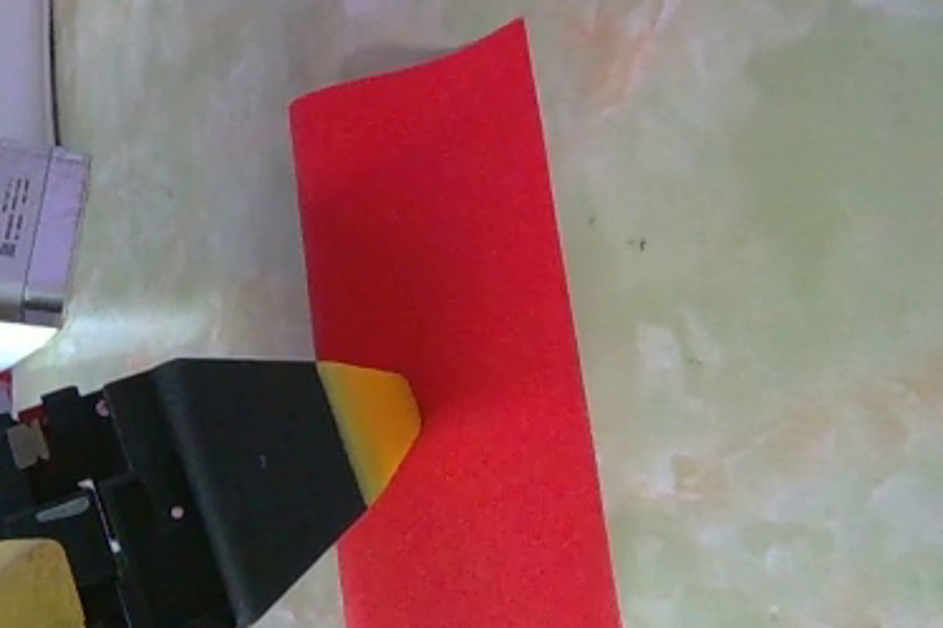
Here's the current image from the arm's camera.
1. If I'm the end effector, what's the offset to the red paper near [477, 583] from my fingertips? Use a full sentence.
The three-part move needed to put the fingertips on the red paper is 1.2 cm to the left, 13.5 cm down and 12.6 cm forward.
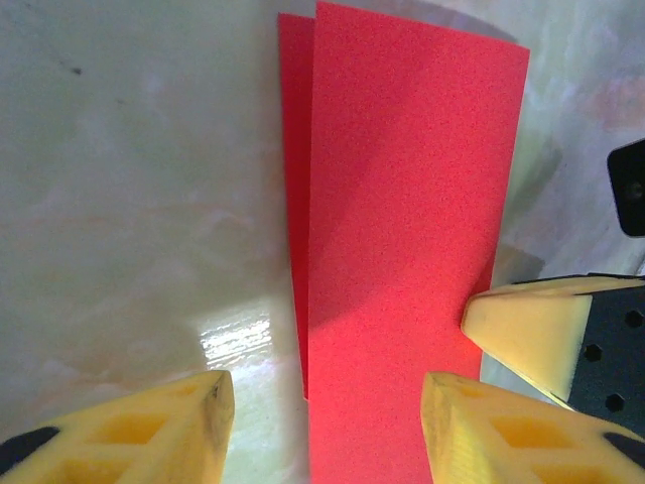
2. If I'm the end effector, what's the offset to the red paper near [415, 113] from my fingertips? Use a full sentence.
The three-part move needed to put the fingertips on the red paper near [415, 113] is 2.6 cm to the right, 4.8 cm up and 5.4 cm forward.
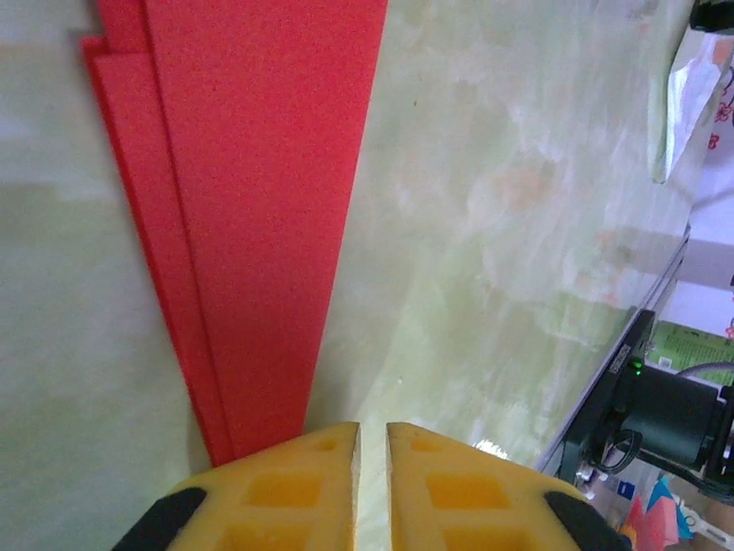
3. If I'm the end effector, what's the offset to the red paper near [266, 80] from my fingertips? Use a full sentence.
The three-part move needed to put the fingertips on the red paper near [266, 80] is 1.4 cm to the left, 6.6 cm up and 0.5 cm back.
